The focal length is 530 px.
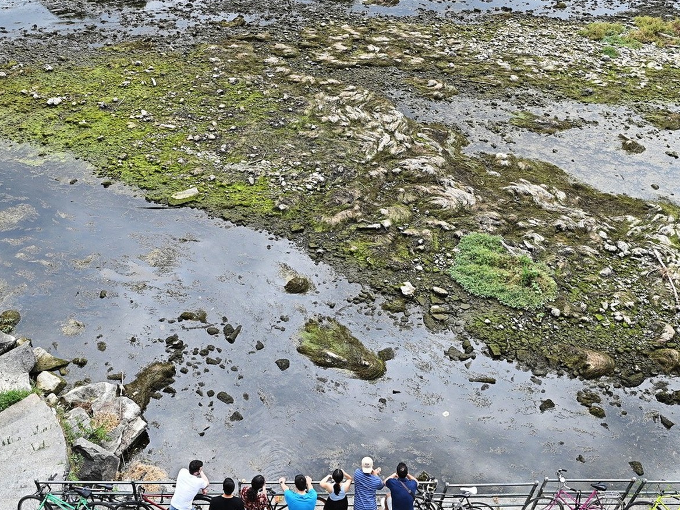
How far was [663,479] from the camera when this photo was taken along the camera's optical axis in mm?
14437

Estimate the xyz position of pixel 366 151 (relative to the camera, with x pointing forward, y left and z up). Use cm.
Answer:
(2690, -135, 528)

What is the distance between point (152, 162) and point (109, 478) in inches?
658

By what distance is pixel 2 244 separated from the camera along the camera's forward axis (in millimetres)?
21532

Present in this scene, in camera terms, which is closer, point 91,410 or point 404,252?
point 91,410

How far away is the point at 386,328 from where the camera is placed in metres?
18.3

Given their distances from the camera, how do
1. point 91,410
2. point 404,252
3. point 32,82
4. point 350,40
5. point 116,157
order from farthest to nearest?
1. point 350,40
2. point 32,82
3. point 116,157
4. point 404,252
5. point 91,410

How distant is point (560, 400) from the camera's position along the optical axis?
16207mm

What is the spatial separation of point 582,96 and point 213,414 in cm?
2958

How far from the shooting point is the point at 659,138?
2911cm

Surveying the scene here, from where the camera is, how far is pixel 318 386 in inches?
654

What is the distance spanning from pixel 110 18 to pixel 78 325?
34082mm

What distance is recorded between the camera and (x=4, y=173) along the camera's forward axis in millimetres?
25368

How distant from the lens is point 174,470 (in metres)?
14.1

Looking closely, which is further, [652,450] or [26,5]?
[26,5]

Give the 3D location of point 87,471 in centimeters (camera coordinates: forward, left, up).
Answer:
(1282, 609, -522)

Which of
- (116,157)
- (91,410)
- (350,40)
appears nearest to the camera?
(91,410)

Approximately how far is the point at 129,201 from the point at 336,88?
15.0 m

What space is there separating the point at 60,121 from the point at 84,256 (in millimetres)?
11884

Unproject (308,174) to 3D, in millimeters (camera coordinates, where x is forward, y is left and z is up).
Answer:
(25158, 1498, 3793)

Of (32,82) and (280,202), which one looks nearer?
(280,202)

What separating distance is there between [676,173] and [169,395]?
2581cm

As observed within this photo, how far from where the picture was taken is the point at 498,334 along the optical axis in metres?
17.9
